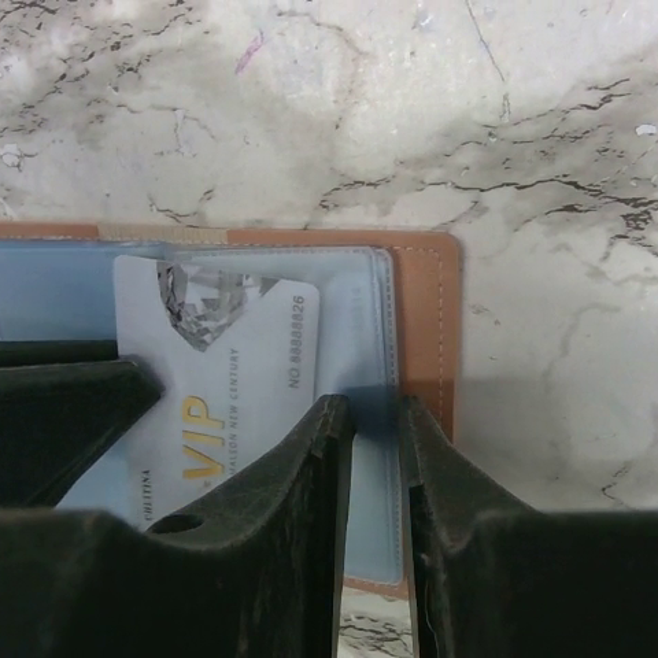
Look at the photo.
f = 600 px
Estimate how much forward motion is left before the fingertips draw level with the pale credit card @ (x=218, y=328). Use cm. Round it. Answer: Roughly 2 cm ahead of the tips.
